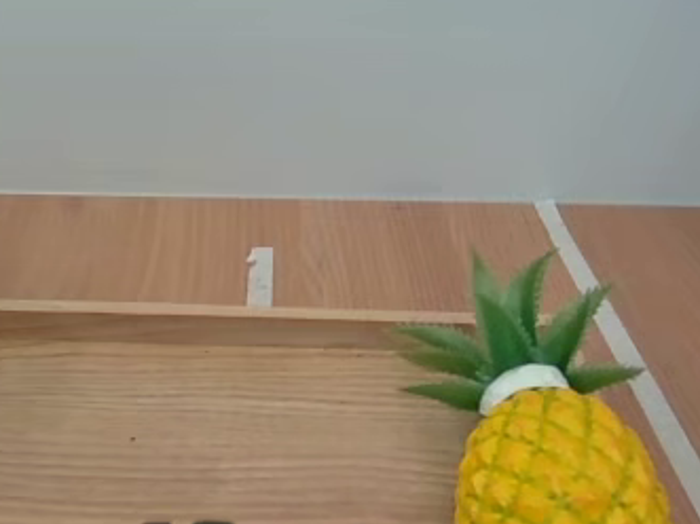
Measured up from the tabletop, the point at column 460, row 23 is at 10.2 centimeters.
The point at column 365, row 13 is 10.7 centimeters above the tabletop.
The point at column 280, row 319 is 2.3 centimeters above the tabletop.
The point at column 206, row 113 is 5.1 centimeters above the tabletop.
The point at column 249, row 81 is 6.9 centimeters above the tabletop.
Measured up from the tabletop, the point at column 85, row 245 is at 0.0 centimeters.
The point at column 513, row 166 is 2.3 centimeters above the tabletop.
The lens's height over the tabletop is 21.9 centimeters.
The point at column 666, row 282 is 0.0 centimeters above the tabletop.
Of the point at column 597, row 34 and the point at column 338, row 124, the point at column 597, row 34 is higher.
